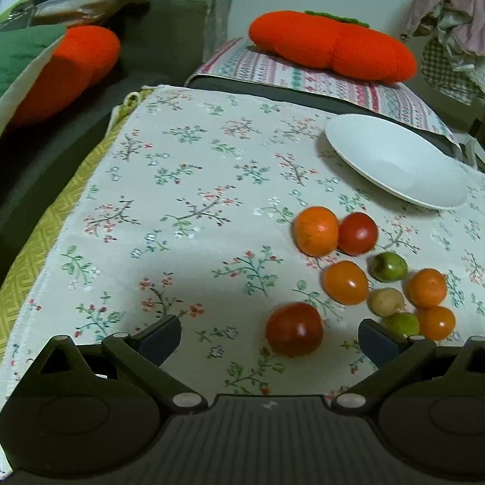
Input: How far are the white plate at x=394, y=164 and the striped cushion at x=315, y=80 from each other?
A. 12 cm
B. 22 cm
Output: B.
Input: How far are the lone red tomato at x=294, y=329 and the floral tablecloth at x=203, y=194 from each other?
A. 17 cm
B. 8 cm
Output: A.
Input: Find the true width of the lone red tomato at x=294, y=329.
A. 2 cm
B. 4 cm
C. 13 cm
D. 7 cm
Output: B.
